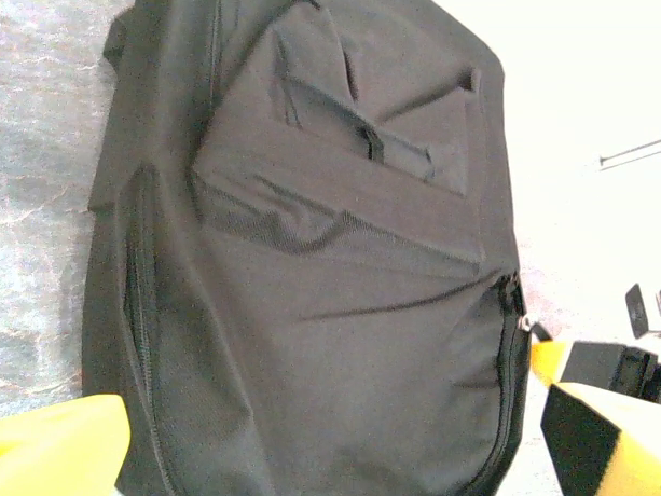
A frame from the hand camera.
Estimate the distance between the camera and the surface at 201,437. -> roughly 22.1 centimetres
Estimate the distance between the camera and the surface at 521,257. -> roughly 56.0 centimetres
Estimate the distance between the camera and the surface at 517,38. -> roughly 62.7 centimetres
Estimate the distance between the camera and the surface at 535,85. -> roughly 69.7 centimetres
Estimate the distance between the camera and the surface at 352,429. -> roughly 29.6 centimetres
